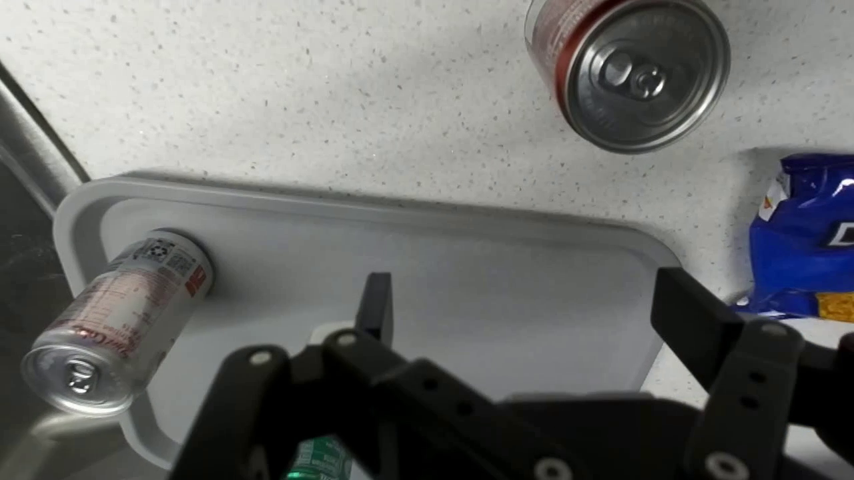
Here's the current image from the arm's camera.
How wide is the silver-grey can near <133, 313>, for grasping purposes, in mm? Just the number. 56
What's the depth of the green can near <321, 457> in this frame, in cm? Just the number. 31.7
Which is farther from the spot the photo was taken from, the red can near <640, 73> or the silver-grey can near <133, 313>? silver-grey can
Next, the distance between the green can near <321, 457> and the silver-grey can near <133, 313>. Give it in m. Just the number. 0.147
